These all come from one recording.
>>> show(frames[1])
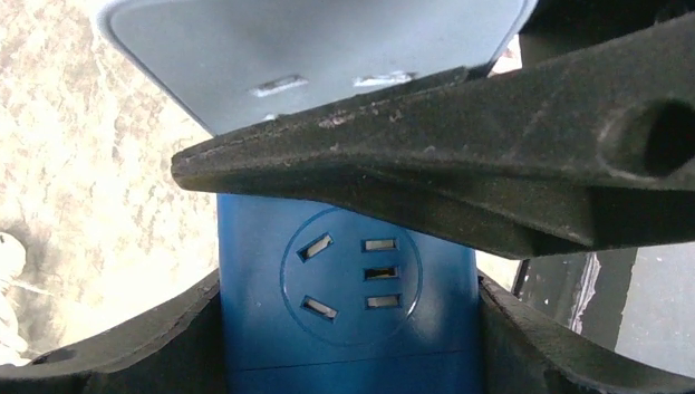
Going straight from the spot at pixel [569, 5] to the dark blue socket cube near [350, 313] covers 0.08 meters.
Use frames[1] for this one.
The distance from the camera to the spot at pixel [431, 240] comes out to 0.11 meters.
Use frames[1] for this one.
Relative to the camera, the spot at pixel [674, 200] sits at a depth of 0.07 meters.
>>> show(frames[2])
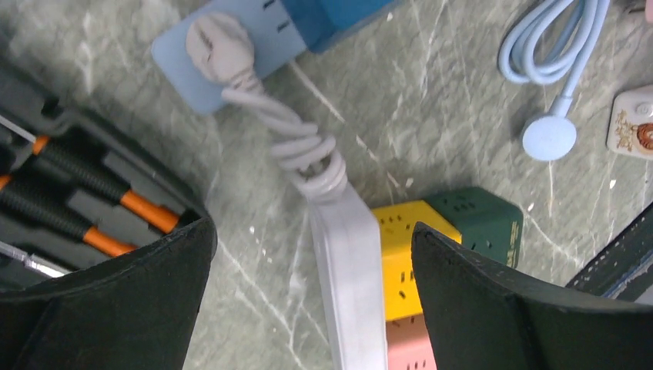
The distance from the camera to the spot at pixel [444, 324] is 0.11 meters.
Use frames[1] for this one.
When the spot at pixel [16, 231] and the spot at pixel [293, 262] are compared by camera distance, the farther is the spot at pixel [16, 231].
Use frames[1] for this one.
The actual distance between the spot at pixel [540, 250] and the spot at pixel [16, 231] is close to 0.34 meters.
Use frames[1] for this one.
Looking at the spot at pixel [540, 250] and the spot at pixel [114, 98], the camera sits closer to the spot at pixel [540, 250].
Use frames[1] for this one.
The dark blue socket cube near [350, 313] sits 0.11 meters from the camera.
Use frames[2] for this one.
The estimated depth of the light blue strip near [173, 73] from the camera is 0.18 meters.
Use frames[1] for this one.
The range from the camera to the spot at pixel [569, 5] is 0.10 meters.
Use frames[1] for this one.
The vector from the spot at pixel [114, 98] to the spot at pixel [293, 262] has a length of 0.31 meters.
